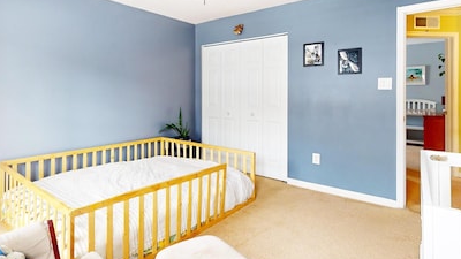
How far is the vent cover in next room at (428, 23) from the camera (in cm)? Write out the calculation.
Opposite edges: (413, 22), (440, 22)
Actual size: about 36.6 cm
Apparent size = 440 - 413 = 27 px
Focal length: about 270 px
Depth = focal length * actual size / apparent size = 270 * 36.6 / 27 = 366.0 cm
